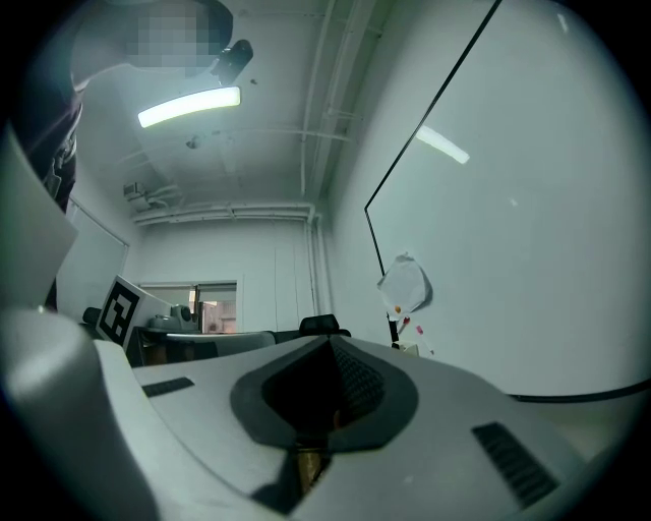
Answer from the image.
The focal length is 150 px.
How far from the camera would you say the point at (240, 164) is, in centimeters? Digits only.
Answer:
221.4
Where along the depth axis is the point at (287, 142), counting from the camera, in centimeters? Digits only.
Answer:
204.6
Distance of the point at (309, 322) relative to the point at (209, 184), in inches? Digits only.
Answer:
123.1
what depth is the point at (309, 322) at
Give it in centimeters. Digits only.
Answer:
137.9
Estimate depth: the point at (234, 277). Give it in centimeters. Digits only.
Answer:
218.1
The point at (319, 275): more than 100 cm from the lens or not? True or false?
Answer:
True
